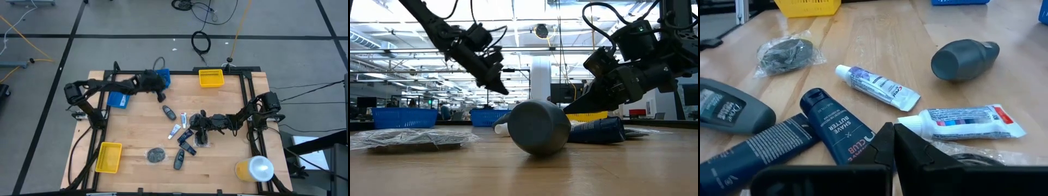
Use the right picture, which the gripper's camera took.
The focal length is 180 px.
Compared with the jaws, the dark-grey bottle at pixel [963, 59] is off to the right.
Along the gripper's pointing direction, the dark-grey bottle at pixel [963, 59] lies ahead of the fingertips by 8 centimetres.
